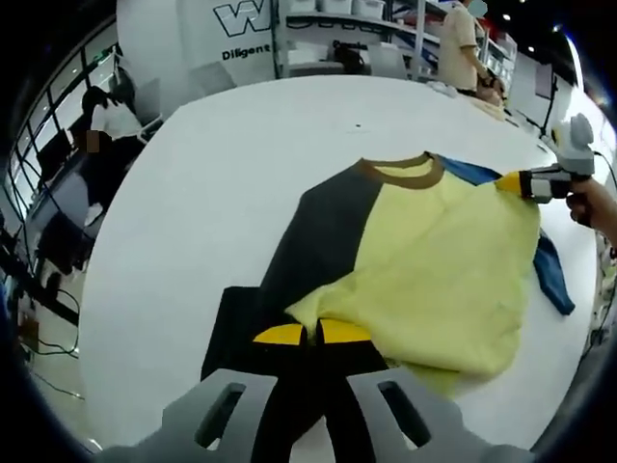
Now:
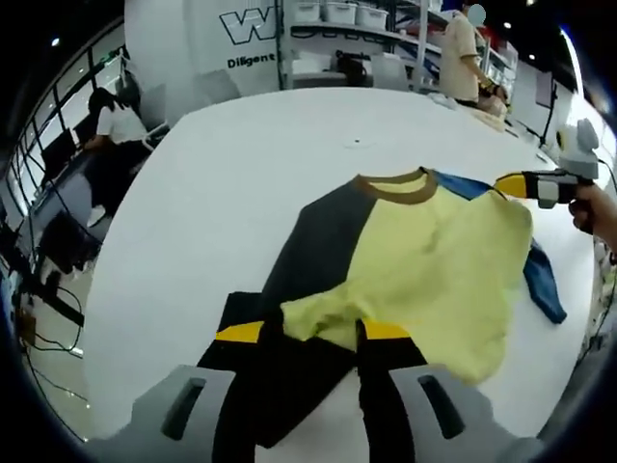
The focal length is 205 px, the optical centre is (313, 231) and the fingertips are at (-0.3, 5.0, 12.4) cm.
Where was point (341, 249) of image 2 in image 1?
[346, 236]
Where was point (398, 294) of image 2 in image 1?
[408, 284]
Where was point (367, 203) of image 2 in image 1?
[373, 187]
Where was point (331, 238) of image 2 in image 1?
[334, 225]
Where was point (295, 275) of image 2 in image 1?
[295, 267]
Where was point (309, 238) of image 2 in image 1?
[311, 226]
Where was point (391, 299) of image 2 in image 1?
[401, 289]
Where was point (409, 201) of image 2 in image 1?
[415, 185]
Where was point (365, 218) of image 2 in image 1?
[372, 203]
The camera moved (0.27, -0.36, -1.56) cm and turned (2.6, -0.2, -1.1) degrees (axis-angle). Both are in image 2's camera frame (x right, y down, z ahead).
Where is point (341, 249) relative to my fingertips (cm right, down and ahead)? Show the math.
Same point in image 1: (346, 236)
Lens distortion: small
Corrected for the turn = (346, 236) rotated by (-2.6, 0.2, 1.1) degrees = (347, 246)
Shift in x = 347 − 341 = 6 px, too small to triangulate
Depth by eye ≈ 19.1 cm
Right of the camera = (x − centre x) × depth ÷ focal length = (341 − 313) × 19.1 ÷ 205 = 2.6 cm
Down from the camera = (y − centre y) × depth ÷ focal length = (249 − 231) × 19.1 ÷ 205 = 1.7 cm
Offset = (right, down, depth) − fingertips = (2.6, 1.7, 19.1) − (-0.3, 5.0, 12.4) = (2.9, -3.3, 6.7) cm
Is that point where the fingertips would close? no
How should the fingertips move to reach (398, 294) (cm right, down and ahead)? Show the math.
Same point in image 1: (408, 284)
Lens distortion: too large to triangulate
Depth by eye ≈ 13.3 cm
Right of the camera ≈ 6.1 cm
Down from the camera ≈ 4.5 cm
Offset = (right, down, depth) − fingertips = (6.1, 4.5, 13.3) − (-0.3, 5.0, 12.4) = (6.4, -0.5, 0.9) cm
Is that point where the fingertips would close? no
